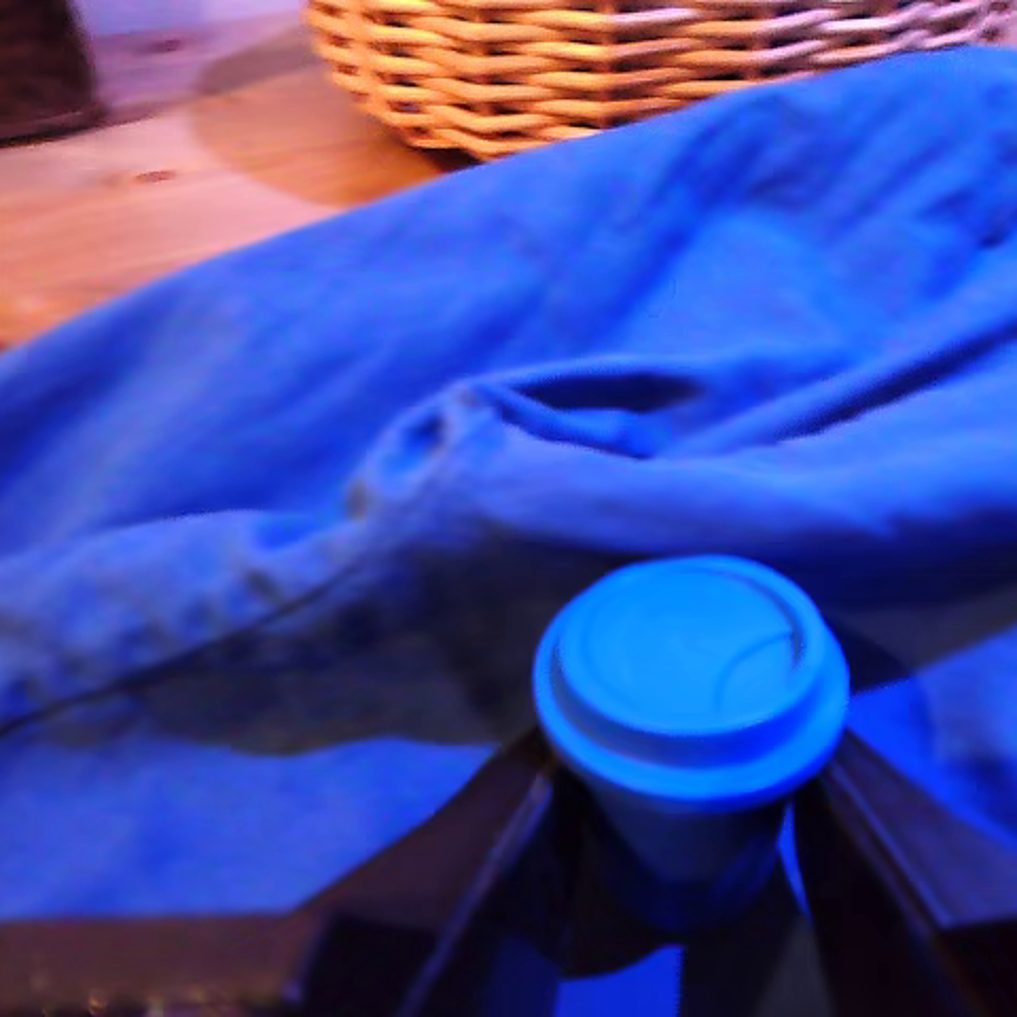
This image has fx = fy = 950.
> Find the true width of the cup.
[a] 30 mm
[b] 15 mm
a
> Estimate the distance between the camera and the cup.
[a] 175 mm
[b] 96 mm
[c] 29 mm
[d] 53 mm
b
